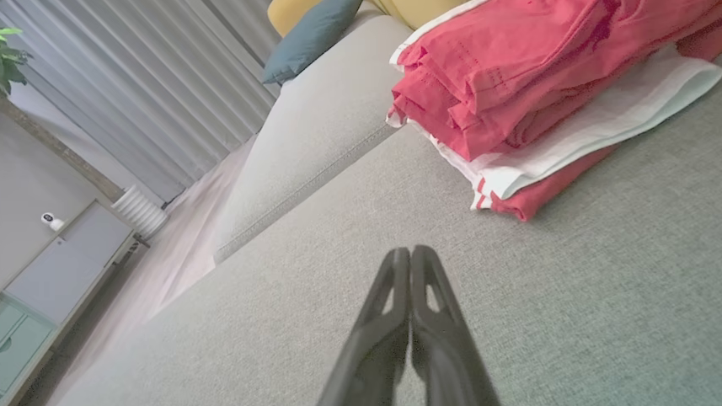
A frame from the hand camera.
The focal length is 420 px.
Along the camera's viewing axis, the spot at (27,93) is 3621 mm out.
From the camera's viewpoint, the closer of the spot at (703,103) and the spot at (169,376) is the spot at (703,103).
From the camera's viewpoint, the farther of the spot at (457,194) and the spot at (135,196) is the spot at (135,196).
